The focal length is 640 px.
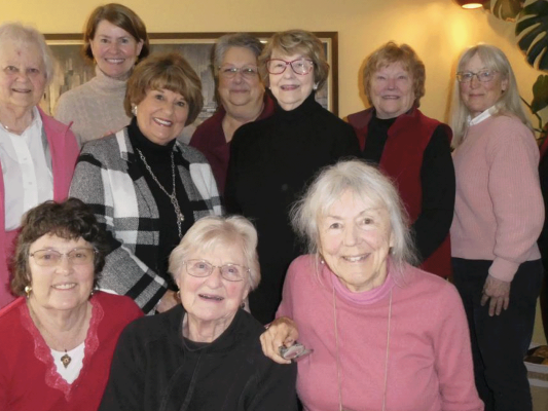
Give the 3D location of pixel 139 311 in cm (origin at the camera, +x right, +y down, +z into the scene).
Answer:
(-42, 33, 198)

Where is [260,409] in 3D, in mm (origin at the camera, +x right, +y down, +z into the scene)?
(-35, 529, 1658)

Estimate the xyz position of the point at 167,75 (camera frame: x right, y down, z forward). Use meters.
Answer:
(-0.37, -0.46, 2.23)

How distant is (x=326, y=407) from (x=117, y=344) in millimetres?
600

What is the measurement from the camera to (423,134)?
245 centimetres

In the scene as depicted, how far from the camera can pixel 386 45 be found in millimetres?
2611

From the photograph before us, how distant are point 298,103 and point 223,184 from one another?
54cm

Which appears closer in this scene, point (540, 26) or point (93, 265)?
point (93, 265)

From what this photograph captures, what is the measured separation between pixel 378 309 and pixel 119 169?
0.96 m

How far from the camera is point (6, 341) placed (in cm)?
174

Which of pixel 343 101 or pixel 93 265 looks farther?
pixel 343 101

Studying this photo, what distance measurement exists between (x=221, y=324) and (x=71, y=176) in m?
0.89

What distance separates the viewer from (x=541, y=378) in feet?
11.6

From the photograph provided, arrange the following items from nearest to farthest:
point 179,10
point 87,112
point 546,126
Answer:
point 87,112 < point 546,126 < point 179,10

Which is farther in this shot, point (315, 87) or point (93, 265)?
point (315, 87)

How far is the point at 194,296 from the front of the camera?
1.72 meters

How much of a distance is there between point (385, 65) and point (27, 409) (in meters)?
1.77

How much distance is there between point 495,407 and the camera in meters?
2.64

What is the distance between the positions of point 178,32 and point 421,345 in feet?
9.52

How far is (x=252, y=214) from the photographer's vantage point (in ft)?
7.30

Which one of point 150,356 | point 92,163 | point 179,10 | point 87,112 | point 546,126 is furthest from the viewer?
point 179,10

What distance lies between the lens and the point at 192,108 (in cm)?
232

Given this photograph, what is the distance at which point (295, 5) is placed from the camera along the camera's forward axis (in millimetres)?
4090
